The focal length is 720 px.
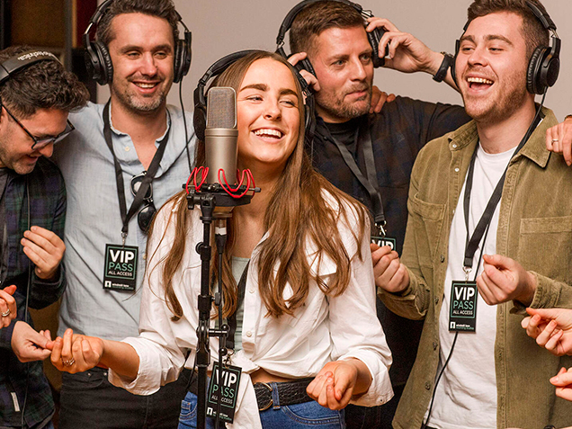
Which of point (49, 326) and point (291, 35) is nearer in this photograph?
point (291, 35)

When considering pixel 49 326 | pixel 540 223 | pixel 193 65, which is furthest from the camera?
pixel 193 65

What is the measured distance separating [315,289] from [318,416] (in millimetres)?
313

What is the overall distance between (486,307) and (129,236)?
123 centimetres

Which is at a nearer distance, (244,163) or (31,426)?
(244,163)

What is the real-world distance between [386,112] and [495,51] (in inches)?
21.7

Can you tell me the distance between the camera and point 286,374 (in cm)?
176

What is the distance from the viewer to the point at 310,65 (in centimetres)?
268

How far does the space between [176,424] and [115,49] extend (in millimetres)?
1377

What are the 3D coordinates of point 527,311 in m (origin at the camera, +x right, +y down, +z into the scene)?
(0.64, 0.26, 1.90)

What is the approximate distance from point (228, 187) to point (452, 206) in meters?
1.10

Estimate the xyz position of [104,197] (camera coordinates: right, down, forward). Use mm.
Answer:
(-646, -61, 2542)

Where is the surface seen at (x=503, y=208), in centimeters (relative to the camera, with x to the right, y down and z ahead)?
(68, -2, 224)

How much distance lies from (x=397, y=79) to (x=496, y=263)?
2.21 m

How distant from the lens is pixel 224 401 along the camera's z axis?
68.2 inches

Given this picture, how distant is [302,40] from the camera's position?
2816 mm

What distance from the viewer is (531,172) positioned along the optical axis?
2254mm

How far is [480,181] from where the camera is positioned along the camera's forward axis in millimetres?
2377

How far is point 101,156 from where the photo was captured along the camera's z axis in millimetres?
2590

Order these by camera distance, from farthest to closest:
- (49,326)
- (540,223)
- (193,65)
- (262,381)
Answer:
(193,65)
(49,326)
(540,223)
(262,381)

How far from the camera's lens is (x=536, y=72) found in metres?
2.32

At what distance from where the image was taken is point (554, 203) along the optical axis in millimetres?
2226

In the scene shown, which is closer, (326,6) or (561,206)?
(561,206)
